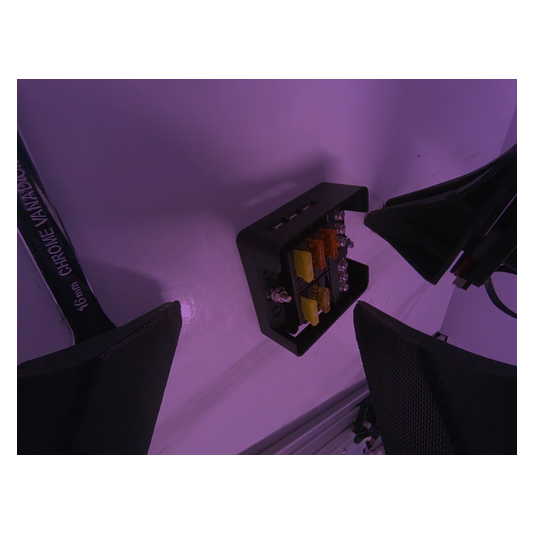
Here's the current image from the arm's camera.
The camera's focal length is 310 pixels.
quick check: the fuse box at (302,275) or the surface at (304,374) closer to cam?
the fuse box at (302,275)
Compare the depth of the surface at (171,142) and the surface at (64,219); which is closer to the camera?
the surface at (64,219)
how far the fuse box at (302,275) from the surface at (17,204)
13.2 cm
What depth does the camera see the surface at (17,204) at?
9.9 cm
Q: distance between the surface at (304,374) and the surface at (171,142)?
22.4 cm
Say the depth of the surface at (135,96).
11.9 cm
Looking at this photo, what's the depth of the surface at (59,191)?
11.1 cm
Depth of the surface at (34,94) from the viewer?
9.9 cm
